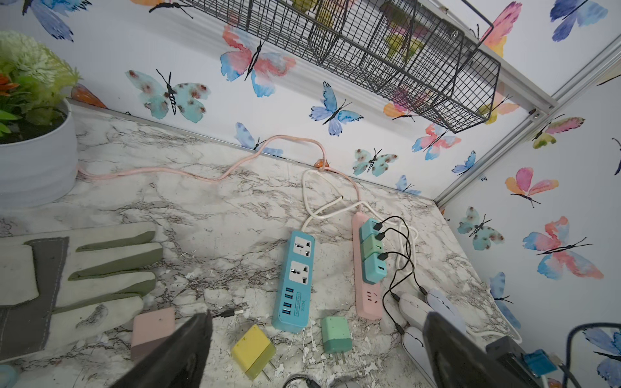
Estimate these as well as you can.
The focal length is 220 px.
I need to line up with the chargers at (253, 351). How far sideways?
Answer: Seen from the wrist camera, the chargers at (253, 351) is offset from the fingertips by 79 mm to the left.
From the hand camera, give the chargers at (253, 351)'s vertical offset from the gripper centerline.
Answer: Measured in the wrist cam image, the chargers at (253, 351)'s vertical distance from the end effector's aim line is 208 mm down.
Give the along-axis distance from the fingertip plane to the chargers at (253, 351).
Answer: Depth-wise, along the approach, the chargers at (253, 351) lies in front of the fingers by 106 mm.
